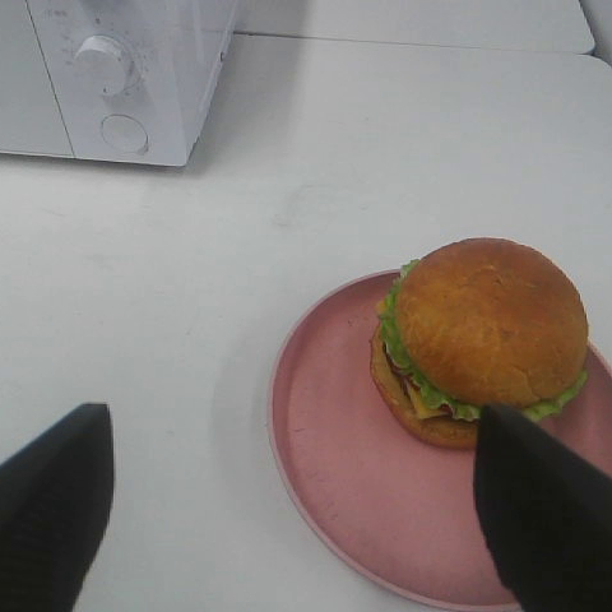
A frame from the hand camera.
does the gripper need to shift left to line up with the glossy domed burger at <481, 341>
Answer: No
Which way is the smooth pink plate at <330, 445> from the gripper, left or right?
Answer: right
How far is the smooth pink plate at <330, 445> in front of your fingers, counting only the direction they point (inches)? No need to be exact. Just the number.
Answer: 8
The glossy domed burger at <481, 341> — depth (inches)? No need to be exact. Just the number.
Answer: 12
